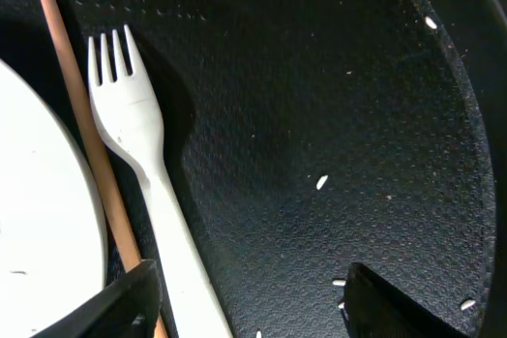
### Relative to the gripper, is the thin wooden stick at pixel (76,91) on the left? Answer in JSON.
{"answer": true}

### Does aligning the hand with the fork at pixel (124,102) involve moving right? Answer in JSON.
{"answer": false}

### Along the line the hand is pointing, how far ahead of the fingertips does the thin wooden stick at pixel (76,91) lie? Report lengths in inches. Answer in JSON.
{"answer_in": 2.4}

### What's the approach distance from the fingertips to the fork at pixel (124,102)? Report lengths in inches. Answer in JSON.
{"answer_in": 2.2}

